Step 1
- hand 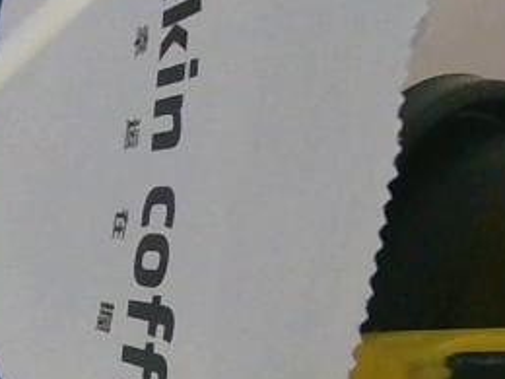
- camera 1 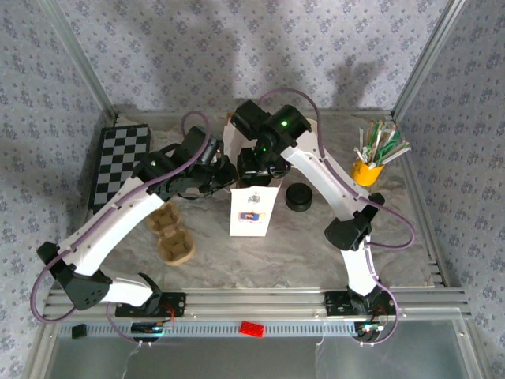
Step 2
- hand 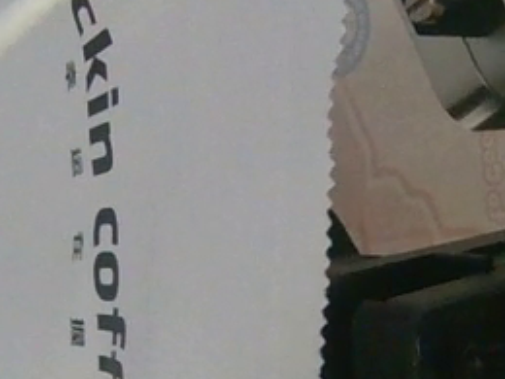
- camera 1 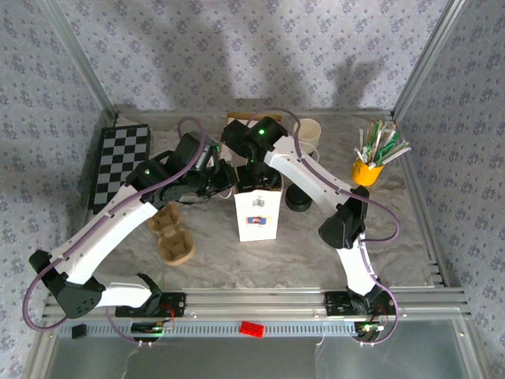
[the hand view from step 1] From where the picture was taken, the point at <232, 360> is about 102 millimetres away.
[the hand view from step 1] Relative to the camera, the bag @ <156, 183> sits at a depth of 126 millimetres.
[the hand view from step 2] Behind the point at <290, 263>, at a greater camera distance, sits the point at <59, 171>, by 62 millimetres.
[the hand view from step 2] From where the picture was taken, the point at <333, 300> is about 100 millimetres away.
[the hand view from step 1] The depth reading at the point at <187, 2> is 122 millimetres.
